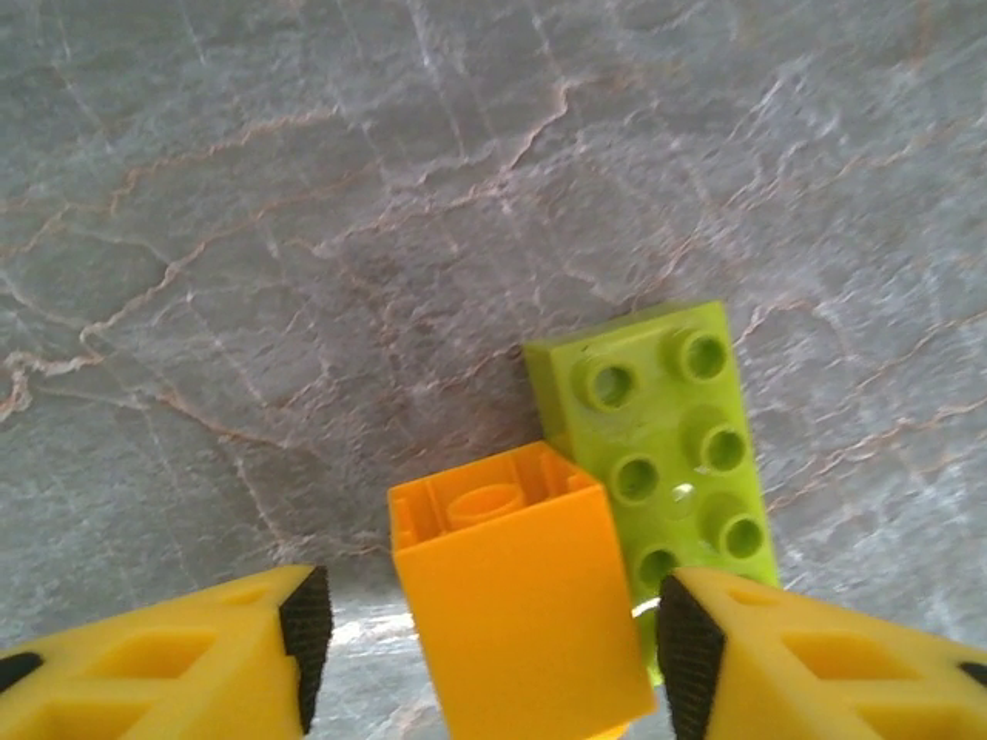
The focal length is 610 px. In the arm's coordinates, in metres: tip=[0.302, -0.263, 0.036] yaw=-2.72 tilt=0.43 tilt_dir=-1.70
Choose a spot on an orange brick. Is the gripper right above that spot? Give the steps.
Orange brick: at (517, 602)
Going straight down, the gripper lands at: (493, 595)
Error right in the picture ≈ 0.002 m
Error up in the picture ≈ 0.002 m
Picture right, in the arm's axes = (cos(yaw), sin(yaw)) = (cos(-2.72), sin(-2.72)) = (-0.912, -0.409)
Picture up, in the arm's axes = (-sin(yaw), cos(yaw)) = (0.409, -0.912)
Move = error right * picture right + error up * picture up = 0.002 * (-0.912, -0.409) + 0.002 * (0.409, -0.912) = (-0.001, -0.003) m
Target = tip + move = (0.302, -0.263) + (-0.001, -0.003) = (0.301, -0.266) m
Distance to move = sqrt((-0.001)^2 + (-0.003)^2) = 0.003 m
Lined up (within 0.02 m)? 0.003 < 0.02, so yes
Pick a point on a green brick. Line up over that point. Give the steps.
Green brick: at (673, 464)
Going straight down, the gripper lands at: (493, 595)
Error right in the picture ≈ 0.032 m
Error up in the picture ≈ 0.018 m
Picture right, in the arm's axes = (cos(yaw), sin(yaw)) = (cos(-2.72), sin(-2.72)) = (-0.912, -0.409)
Picture up, in the arm's axes = (-sin(yaw), cos(yaw)) = (0.409, -0.912)
Move = error right * picture right + error up * picture up = 0.032 * (-0.912, -0.409) + 0.018 * (0.409, -0.912) = (-0.022, -0.030) m
Target = tip + move = (0.302, -0.263) + (-0.022, -0.030) = (0.280, -0.293) m
Distance to move = sqrt((-0.022)^2 + (-0.030)^2) = 0.037 m
Lined up before the move (within 0.02 m)? 0.037 >= 0.02, so no
